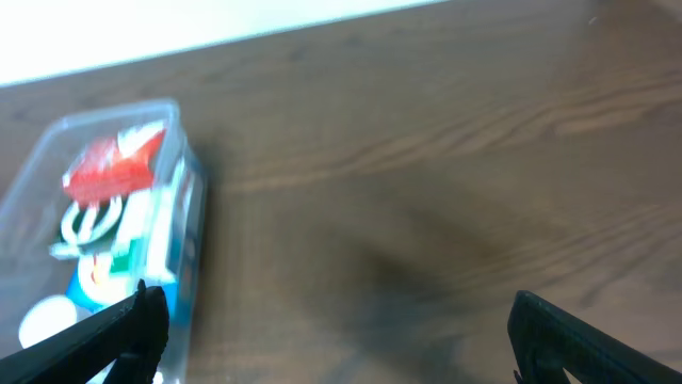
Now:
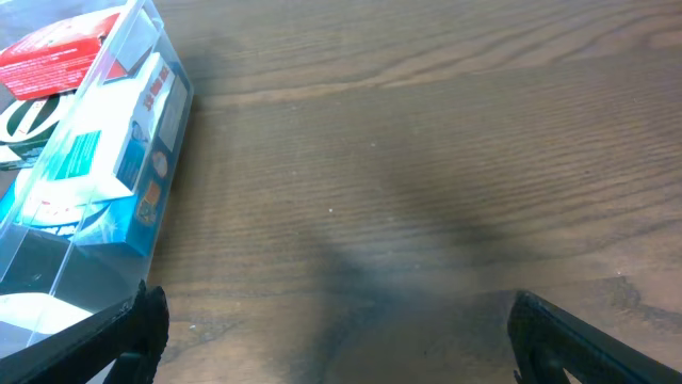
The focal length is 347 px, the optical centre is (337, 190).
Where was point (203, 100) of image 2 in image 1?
[214, 188]
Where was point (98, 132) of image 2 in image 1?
[149, 235]
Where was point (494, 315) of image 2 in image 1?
[444, 354]
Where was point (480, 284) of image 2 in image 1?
[433, 331]
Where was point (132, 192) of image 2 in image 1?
[176, 278]
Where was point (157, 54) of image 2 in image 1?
[182, 163]
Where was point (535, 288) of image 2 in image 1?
[471, 332]
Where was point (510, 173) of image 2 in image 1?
[454, 243]
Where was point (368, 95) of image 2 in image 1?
[347, 180]
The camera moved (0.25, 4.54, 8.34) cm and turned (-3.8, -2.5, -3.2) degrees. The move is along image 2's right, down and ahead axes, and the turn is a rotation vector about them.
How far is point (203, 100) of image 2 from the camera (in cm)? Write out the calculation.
In image 1: (214, 188)
Lens distortion: small
Corrected for the turn = (214, 188) rotated by (3.8, 2.5, 3.2) degrees = (231, 159)
Disparity in y = 159 - 100 = 59 px
Pixels from centre = 159 - 190 = -31 px
Depth = (focal length · move down - pixels from centre · move ahead) / disparity = (347 · 4.54 - (-31) · 8.34) / 59 = (1575.38 - (-258.54)) / 59 = 1833.92 / 59 = 31.1 cm
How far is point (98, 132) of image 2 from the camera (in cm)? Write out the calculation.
In image 1: (149, 235)
Lens distortion: small
Corrected for the turn = (149, 235) rotated by (3.8, 2.5, 3.2) degrees = (168, 201)
Disparity in x = 168 - 98 = 70 px
Pixels from centre = 168 - 337 = -169 px
Depth = (focal length · move right - pixels from centre · move ahead) / disparity = (347 · 0.25 - (-169) · 8.34) / 70 = (86.75 - (-1409.46)) / 70 = 1496.21 / 70 = 21.4 cm
